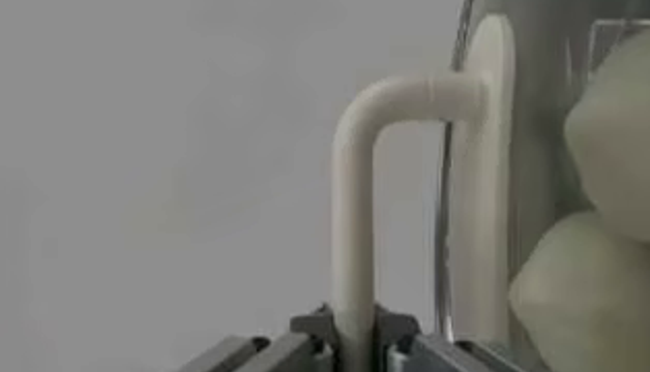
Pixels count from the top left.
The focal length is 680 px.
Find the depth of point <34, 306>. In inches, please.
20 inches
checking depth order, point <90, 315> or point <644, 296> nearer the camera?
Point <644, 296>
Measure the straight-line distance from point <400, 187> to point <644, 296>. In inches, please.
11 inches
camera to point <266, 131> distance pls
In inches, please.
21 inches
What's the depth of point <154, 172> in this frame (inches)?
20 inches
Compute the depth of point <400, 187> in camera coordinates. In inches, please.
21 inches
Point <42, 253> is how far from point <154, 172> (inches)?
4 inches
